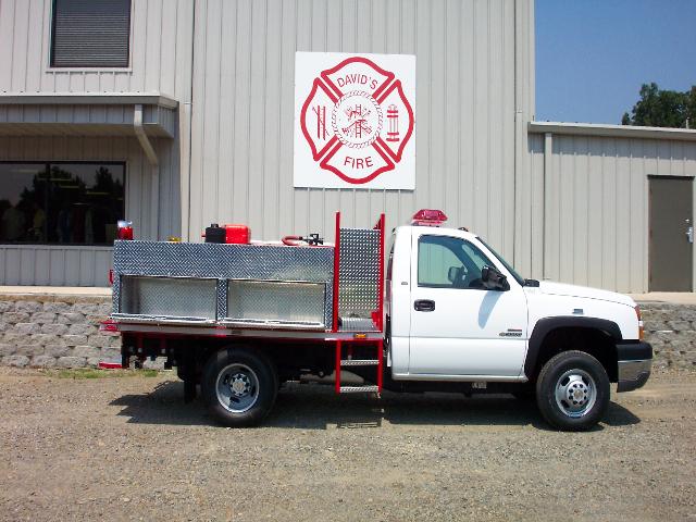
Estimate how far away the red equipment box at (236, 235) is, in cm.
682.4
